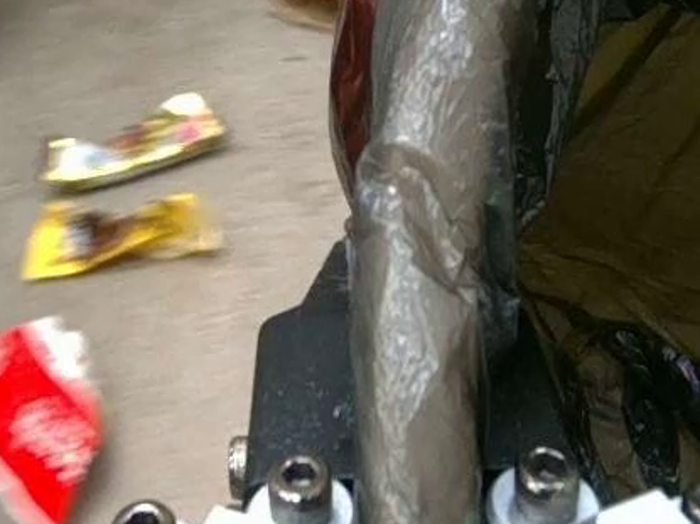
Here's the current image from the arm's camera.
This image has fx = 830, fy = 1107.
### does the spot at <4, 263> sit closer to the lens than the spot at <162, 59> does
Yes.

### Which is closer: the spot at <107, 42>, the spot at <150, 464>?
The spot at <150, 464> is closer to the camera.

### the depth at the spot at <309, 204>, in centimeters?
Roughly 86.3 centimetres.

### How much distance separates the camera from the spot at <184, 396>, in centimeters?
Estimated at 70.8 centimetres.

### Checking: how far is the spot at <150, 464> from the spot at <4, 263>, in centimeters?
They're about 29.2 centimetres apart.

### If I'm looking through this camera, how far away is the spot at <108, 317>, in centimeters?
About 77.6 centimetres.

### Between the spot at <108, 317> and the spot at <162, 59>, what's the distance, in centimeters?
Roughly 39.5 centimetres in a straight line.

